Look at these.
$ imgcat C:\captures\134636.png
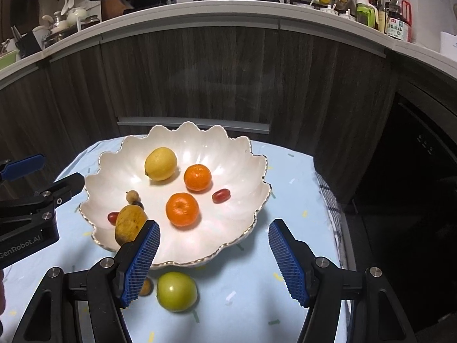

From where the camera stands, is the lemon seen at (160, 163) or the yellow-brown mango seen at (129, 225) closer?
The yellow-brown mango
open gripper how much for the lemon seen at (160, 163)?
Around 5.6cm
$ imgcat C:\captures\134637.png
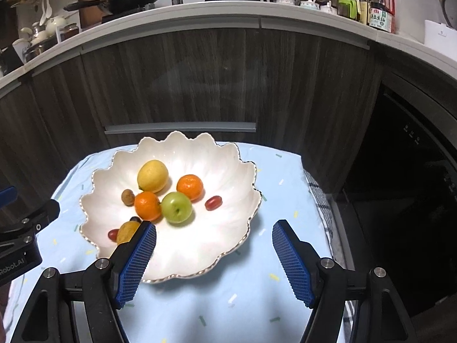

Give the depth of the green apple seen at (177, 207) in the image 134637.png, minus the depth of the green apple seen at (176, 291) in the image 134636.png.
10.8cm
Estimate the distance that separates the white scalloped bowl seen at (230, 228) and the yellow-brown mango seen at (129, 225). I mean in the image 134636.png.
Around 13.3cm
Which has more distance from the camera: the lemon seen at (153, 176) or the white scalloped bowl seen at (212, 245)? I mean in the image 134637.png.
The lemon
